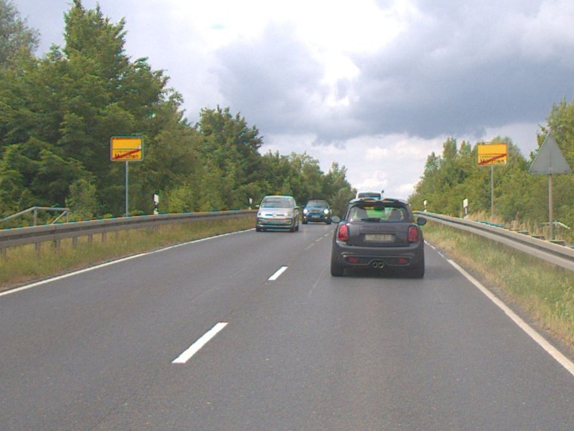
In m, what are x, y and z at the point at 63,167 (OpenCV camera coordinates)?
(-7.70, -1.58, 37.77)

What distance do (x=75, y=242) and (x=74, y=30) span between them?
22178 millimetres

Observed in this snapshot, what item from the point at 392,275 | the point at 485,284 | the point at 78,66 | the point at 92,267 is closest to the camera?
the point at 485,284

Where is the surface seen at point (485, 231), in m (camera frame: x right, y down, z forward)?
(4.84, 0.38, 25.46)

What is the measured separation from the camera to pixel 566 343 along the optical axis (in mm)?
10967

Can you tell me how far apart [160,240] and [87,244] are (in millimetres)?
4704

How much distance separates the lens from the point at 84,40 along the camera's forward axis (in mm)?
40252

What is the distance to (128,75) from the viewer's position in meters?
42.4

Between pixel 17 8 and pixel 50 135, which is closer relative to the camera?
pixel 50 135

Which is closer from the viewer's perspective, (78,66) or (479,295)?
(479,295)

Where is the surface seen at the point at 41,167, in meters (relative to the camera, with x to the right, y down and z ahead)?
(-8.53, -1.61, 38.13)

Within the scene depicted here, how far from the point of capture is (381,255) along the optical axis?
61.3 ft

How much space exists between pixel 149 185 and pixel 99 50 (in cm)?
579

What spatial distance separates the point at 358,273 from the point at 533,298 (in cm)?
578

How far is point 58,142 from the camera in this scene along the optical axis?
4147 centimetres

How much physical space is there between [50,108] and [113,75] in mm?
2959

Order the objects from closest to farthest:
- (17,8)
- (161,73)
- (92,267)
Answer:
(92,267)
(161,73)
(17,8)

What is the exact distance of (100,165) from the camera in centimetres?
3920

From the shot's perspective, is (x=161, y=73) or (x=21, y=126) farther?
(x=161, y=73)

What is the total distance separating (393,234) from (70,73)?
2222 centimetres

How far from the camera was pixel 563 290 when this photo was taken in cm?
1444

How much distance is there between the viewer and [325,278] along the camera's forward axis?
19.2 meters

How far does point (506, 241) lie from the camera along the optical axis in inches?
850
